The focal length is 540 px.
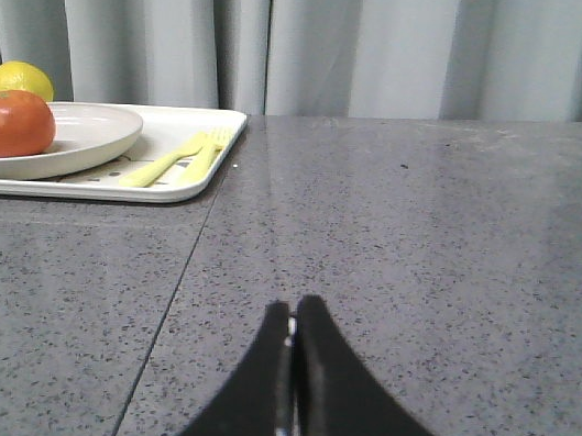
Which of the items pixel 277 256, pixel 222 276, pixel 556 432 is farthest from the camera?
pixel 277 256

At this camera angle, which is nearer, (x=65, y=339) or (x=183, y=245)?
(x=65, y=339)

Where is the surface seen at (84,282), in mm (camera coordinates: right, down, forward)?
(-120, 38, 319)

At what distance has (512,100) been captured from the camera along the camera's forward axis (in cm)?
71.8

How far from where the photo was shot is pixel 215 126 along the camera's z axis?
62.7 cm

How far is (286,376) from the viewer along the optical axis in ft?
0.278

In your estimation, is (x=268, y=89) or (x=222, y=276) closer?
(x=222, y=276)

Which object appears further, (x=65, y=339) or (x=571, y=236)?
(x=571, y=236)

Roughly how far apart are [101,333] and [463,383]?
17.6cm

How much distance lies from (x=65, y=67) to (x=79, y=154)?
13.77 inches

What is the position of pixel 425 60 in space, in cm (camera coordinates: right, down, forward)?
(17.0, -20.0, 68.1)

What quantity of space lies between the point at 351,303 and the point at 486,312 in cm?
7.4

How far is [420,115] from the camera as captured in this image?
0.711 metres

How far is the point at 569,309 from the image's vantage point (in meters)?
0.307

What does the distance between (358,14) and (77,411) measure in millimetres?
591

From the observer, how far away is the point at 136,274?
0.330 metres

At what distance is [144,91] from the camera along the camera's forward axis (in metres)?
0.726

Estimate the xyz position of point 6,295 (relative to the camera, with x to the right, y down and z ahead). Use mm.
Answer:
(-158, 43, 306)

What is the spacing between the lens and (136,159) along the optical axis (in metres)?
0.516

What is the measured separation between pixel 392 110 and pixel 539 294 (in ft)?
1.458

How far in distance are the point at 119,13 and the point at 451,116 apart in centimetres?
45.3

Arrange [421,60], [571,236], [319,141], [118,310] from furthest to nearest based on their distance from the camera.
1. [421,60]
2. [319,141]
3. [571,236]
4. [118,310]

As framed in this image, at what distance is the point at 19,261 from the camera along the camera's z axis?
0.341 meters
